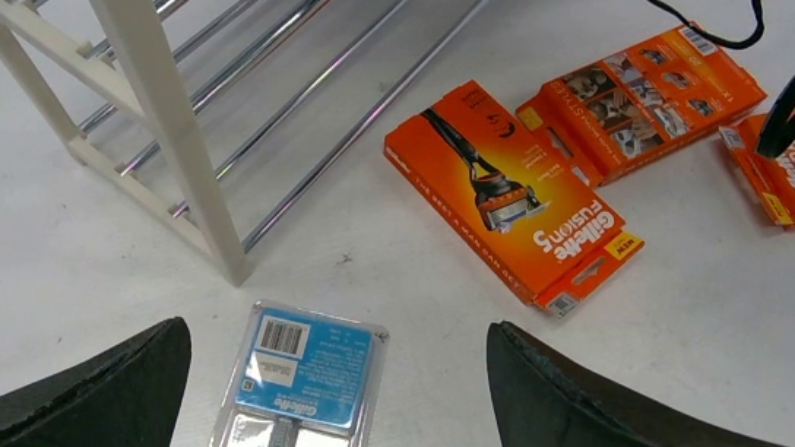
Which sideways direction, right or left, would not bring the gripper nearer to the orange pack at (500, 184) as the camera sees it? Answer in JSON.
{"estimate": "left"}
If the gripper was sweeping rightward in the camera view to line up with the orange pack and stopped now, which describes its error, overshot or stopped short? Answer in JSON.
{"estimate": "stopped short"}
